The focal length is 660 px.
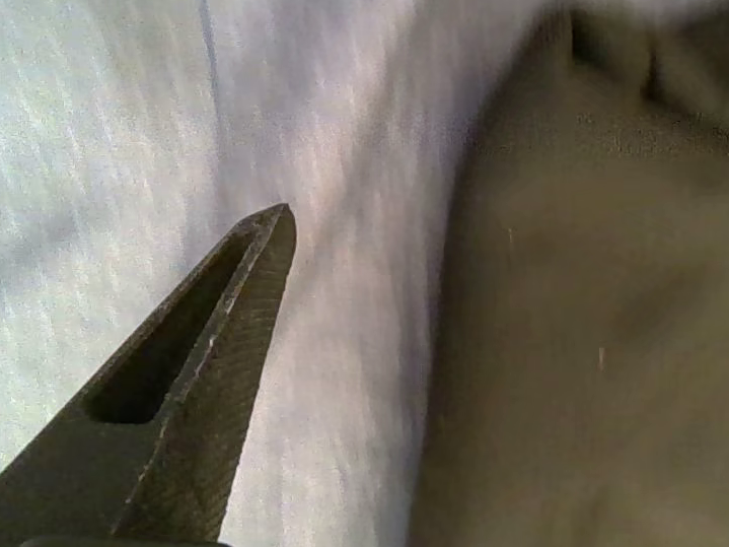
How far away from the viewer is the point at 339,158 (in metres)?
0.137

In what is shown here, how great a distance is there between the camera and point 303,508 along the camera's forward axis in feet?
0.595

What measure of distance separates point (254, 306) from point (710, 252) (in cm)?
9.6

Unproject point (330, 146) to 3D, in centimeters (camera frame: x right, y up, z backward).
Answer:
(-0.6, 2.5, -13.6)

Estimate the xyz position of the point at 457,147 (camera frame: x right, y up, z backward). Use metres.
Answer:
(0.020, 0.027, -0.138)

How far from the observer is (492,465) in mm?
154

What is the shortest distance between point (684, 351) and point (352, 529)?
104 mm

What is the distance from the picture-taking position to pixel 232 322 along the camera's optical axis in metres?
0.100

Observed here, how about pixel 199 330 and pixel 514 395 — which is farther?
pixel 514 395

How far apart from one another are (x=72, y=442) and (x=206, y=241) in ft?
0.242

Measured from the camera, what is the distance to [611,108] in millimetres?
116

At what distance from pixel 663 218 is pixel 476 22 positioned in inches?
2.18

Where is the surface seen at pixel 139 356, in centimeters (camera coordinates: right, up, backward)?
(-2.8, -1.1, -9.1)

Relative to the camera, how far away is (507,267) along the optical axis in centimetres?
13.4

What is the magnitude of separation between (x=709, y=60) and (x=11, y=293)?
0.150 metres

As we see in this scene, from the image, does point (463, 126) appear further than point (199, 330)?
Yes

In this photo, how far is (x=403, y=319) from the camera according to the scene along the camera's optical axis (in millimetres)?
156

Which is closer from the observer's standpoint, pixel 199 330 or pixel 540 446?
pixel 199 330

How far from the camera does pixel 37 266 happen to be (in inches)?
5.73

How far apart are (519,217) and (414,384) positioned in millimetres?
56

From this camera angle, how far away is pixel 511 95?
120mm
